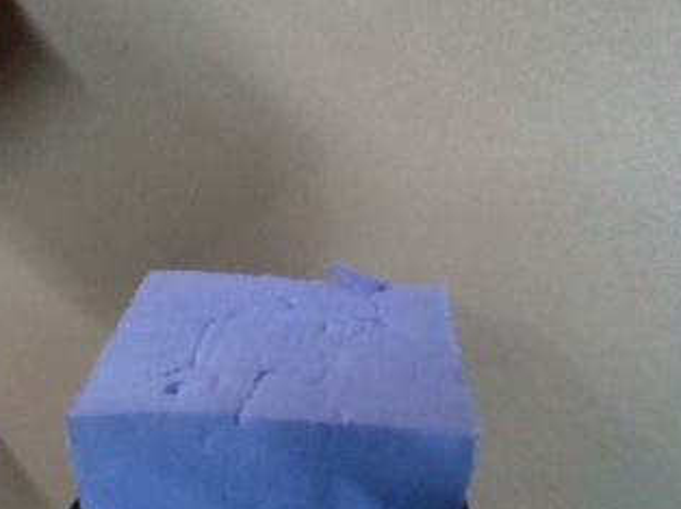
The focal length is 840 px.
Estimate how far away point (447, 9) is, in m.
0.224
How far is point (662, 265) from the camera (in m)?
0.235
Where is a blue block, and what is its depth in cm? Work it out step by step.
Location: (272, 432)
Edges: (81, 498), (463, 498)
Size in the image = 463 - 81 = 382 px
Physical size ≈ 5.6 cm
Distance = focal length · physical size / size in the image = 840 · 5.6 / 382 = 12.3 cm
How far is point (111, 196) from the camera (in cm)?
24.9
